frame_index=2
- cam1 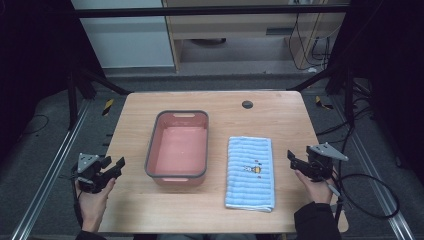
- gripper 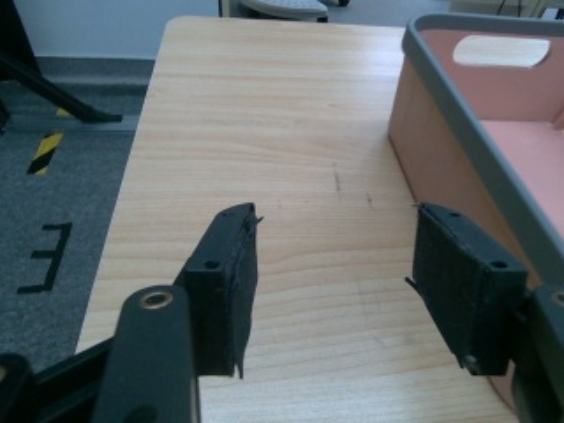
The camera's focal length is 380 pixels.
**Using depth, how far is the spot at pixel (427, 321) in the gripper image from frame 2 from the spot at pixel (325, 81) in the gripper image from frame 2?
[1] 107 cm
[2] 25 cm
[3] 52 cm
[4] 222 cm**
2

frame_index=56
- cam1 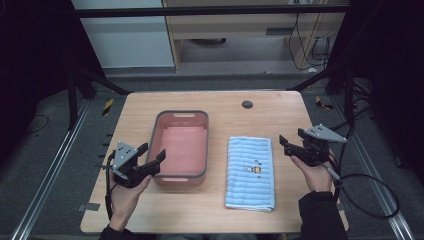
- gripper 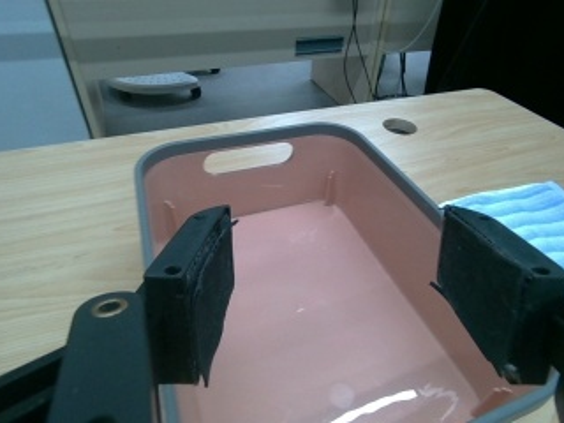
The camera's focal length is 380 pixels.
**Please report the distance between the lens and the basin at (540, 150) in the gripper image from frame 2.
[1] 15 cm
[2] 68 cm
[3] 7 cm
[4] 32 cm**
4

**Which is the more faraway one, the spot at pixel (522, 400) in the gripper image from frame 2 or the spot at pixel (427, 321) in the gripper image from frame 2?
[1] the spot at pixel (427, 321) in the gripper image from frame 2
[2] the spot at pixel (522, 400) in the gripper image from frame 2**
1

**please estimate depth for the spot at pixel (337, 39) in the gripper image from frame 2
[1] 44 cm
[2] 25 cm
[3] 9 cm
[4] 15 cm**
1

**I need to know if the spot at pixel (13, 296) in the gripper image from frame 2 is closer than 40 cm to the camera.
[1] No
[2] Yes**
1

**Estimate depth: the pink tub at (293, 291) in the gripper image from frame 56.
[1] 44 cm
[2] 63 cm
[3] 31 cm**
3

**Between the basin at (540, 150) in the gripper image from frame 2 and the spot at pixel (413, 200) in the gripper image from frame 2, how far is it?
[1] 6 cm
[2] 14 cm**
2

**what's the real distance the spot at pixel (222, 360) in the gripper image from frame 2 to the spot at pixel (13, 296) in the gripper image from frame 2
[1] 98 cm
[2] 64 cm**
1

